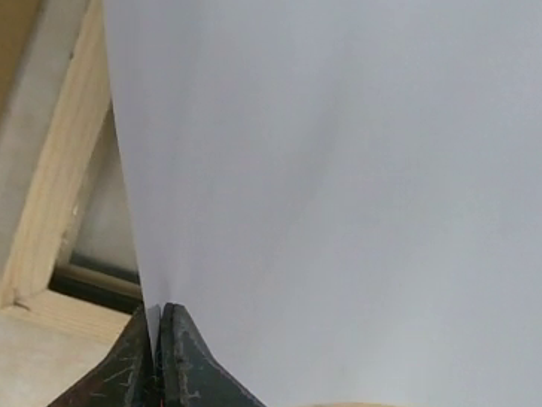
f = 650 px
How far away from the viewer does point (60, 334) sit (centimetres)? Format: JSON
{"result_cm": 23.6}
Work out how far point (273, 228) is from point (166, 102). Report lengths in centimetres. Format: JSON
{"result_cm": 5.9}
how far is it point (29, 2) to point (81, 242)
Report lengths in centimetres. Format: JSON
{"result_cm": 8.2}
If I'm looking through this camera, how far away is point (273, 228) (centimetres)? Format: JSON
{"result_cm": 22.3}
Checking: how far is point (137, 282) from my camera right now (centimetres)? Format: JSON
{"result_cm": 23.1}
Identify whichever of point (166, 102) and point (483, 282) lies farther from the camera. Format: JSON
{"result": "point (483, 282)"}
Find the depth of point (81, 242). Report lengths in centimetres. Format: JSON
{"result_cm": 22.1}
